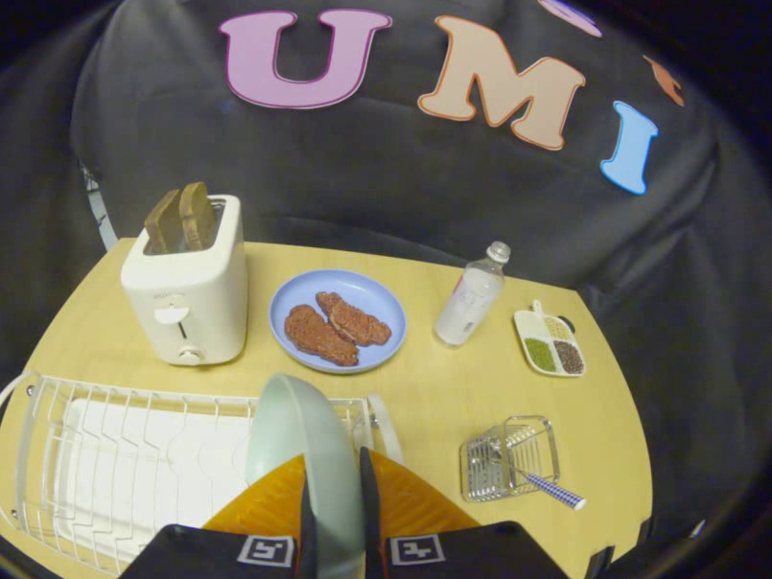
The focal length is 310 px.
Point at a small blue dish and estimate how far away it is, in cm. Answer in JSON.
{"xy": [361, 291], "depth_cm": 50.2}
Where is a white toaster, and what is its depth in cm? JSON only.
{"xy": [186, 287], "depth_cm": 27.3}
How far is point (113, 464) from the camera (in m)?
0.254
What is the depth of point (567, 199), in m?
0.505
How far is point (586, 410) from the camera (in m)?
0.420
